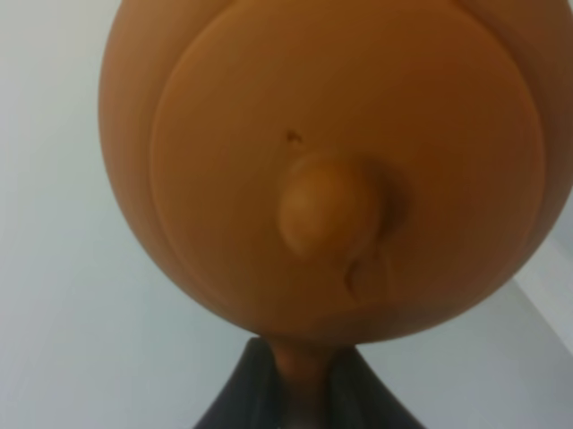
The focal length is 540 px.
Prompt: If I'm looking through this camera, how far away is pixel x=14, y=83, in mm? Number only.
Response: 278

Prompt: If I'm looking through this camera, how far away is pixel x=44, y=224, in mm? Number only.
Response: 281

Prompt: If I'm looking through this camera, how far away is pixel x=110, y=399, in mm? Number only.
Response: 289

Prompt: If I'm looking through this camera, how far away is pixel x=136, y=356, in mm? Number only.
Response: 287

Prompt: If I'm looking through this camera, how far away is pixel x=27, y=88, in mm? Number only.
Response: 279

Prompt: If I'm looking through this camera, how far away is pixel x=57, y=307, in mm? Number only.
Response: 285

